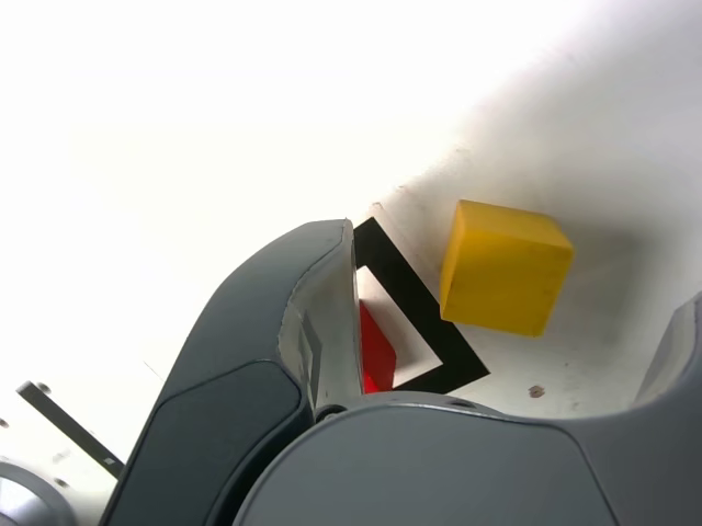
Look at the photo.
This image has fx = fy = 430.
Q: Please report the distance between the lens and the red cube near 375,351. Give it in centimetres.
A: 21.3
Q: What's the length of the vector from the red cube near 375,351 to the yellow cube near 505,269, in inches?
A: 3.2
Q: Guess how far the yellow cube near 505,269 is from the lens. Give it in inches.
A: 6.4
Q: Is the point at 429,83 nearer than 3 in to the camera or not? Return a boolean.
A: False
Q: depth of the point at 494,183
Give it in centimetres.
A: 18.7
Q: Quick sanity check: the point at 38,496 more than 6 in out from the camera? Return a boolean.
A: True
